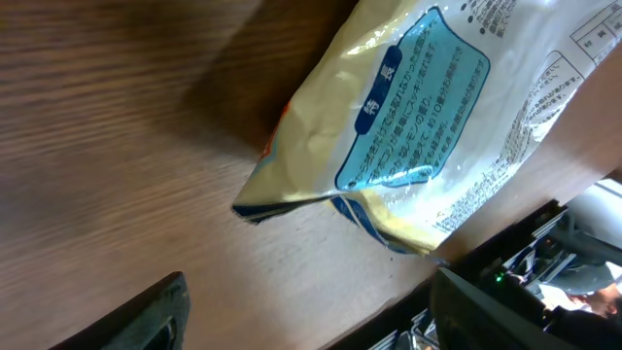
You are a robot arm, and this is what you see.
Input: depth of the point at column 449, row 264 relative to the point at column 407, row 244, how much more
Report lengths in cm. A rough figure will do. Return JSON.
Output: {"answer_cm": 23}
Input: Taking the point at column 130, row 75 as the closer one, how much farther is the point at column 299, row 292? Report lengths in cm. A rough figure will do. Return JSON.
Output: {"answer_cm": 12}
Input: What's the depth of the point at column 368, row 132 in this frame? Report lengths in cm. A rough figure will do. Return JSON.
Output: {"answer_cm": 9}
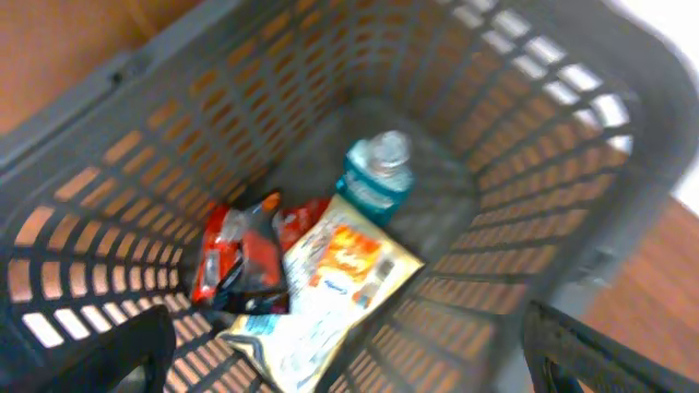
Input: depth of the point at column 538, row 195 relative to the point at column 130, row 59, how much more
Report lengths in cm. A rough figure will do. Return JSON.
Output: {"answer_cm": 12}
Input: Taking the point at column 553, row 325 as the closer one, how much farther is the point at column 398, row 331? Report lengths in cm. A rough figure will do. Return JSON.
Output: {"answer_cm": 27}
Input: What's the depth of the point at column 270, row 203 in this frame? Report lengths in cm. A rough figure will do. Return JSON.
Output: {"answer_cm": 38}
